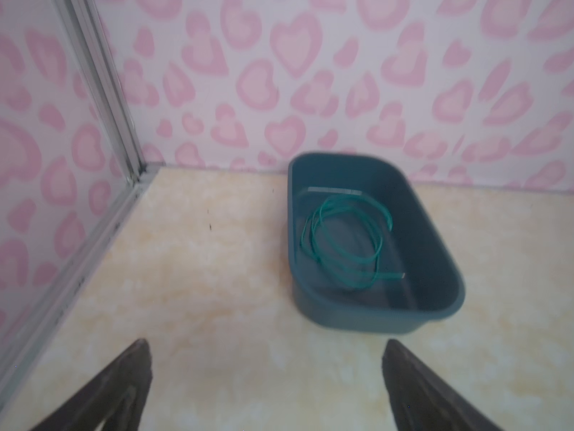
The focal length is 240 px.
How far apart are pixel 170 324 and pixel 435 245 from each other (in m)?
0.289

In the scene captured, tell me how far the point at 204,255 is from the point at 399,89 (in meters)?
0.378

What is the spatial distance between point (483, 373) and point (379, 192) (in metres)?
0.228

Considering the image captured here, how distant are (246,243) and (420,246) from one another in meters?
0.209

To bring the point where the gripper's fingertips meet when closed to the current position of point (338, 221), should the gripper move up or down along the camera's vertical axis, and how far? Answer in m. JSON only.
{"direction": "up", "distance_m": 0.042}

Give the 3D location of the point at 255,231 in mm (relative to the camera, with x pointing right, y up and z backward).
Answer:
(-47, -22, -342)

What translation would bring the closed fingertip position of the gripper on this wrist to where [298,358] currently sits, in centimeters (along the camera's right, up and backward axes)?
(2.0, -7.9, -14.4)

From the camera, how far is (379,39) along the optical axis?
355 millimetres

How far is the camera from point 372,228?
0.364 meters

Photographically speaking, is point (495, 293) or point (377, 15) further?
point (377, 15)

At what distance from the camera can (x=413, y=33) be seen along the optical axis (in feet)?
1.158

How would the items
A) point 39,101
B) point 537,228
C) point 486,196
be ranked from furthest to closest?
point 486,196, point 537,228, point 39,101

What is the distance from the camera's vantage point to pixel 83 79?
332 millimetres

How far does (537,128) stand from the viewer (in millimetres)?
444

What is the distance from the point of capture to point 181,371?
0.216 meters

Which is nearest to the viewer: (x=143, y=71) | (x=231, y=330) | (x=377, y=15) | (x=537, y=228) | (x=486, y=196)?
(x=231, y=330)

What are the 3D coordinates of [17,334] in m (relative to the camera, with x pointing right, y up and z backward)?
(-0.318, -0.132, -0.254)

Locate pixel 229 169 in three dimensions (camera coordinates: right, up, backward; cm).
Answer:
(-11.7, 8.7, -47.6)

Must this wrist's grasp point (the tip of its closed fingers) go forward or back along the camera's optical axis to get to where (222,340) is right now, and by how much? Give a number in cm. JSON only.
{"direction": "forward", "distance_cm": 14.6}

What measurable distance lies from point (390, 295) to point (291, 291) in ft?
0.373

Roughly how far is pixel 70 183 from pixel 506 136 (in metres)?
0.706

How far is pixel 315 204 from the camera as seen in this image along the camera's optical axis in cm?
38.6

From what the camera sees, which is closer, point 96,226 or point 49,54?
point 49,54

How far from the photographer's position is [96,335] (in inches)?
8.90

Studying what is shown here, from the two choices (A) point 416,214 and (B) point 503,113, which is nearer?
(A) point 416,214

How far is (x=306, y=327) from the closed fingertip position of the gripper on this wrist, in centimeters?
17.8

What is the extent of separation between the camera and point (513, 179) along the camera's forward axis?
0.505m
